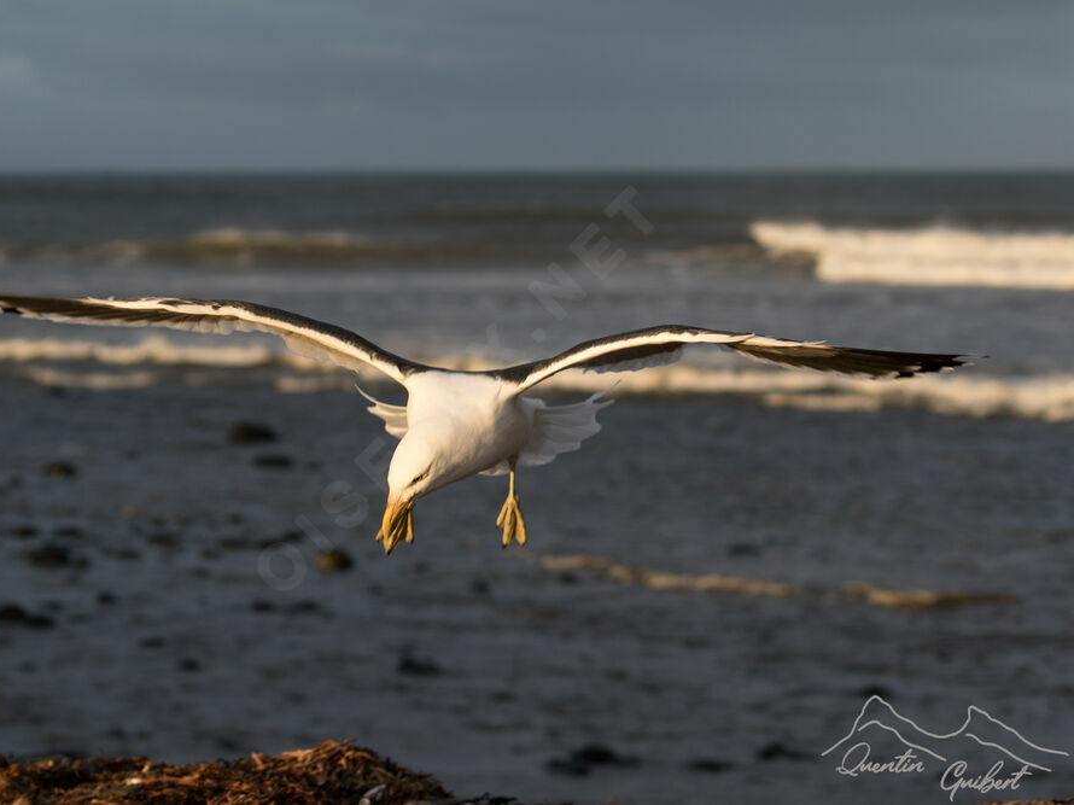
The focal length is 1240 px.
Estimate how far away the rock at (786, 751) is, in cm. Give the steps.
Opposite edges: (755, 755), (810, 754)
True span ≈ 24.5 cm
Apparent span = √((810 - 755)² + (755 - 754)²) = 55 px
Distance from the camera = focal length × true span / apparent span = 1240 × 24.5 / 55 = 552.4 cm
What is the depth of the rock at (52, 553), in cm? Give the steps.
Opposite edges: (24, 555), (75, 555)
True span ≈ 33.5 cm
Apparent span = 75 - 24 = 51 px
Distance from the camera = focal length × true span / apparent span = 1240 × 33.5 / 51 = 814.5 cm
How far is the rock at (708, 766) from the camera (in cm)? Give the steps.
Opposite edges: (687, 764), (733, 767)
True span ≈ 19.9 cm
Apparent span = √((733 - 687)² + (767 - 764)²) = 46 px
Distance from the camera = focal length × true span / apparent span = 1240 × 19.9 / 46 = 536.4 cm
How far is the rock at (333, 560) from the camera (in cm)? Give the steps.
Opposite edges: (316, 561), (354, 561)
True span ≈ 24.9 cm
Apparent span = 354 - 316 = 38 px
Distance from the camera = focal length × true span / apparent span = 1240 × 24.9 / 38 = 812.5 cm
